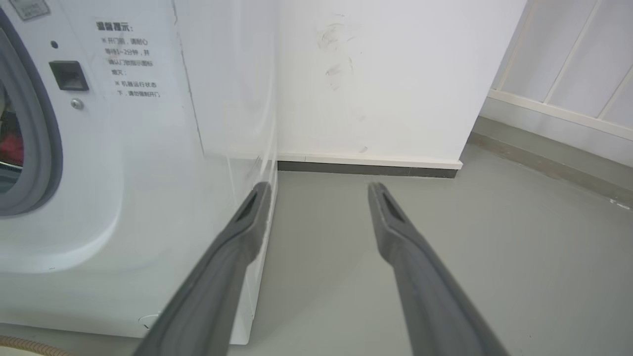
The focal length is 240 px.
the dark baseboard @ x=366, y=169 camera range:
92 cm.
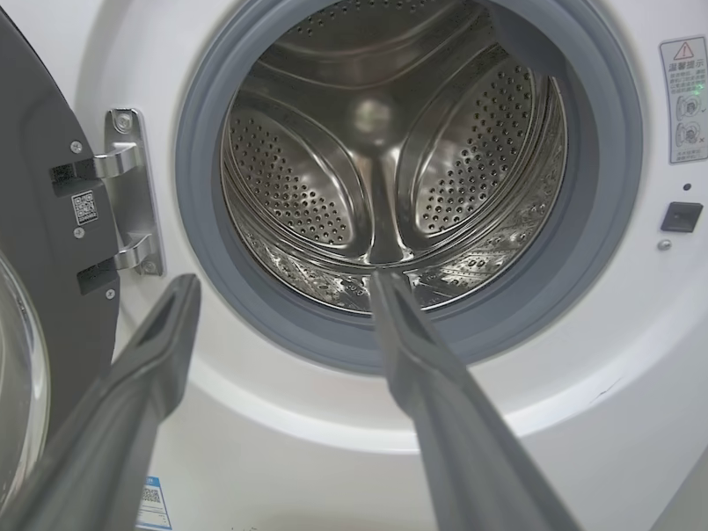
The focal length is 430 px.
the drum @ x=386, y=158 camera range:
72 cm.
